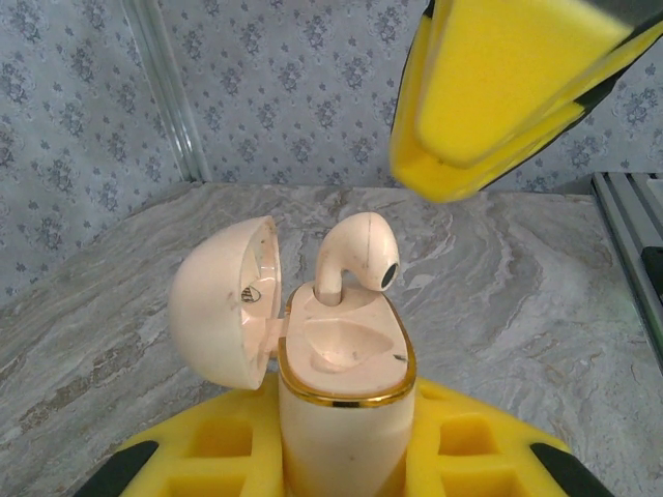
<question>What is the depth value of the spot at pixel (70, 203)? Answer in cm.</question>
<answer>61.3 centimetres</answer>
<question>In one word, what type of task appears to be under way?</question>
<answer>Manipulation</answer>
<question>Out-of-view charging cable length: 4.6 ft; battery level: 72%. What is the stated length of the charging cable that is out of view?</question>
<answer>4.6 ft</answer>
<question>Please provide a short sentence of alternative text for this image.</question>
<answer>Yellow gripper fingers hold an open, cream-coloured earbud case above a grey marbled surface.</answer>
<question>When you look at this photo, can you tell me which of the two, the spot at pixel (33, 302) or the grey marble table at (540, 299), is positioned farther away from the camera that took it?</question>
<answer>the spot at pixel (33, 302)</answer>
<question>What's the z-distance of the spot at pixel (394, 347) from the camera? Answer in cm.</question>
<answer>7.0 centimetres</answer>
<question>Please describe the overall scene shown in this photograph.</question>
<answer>A small, pale cream case with a gold-coloured rim stands open between yellow gripper fingers, with a single earbud upright in it. Another yellow gripper part extends into view from the upper right. Behind them are a grey marbled surface and a wall covering with a floral pattern.</answer>
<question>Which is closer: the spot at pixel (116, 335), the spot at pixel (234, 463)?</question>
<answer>the spot at pixel (234, 463)</answer>
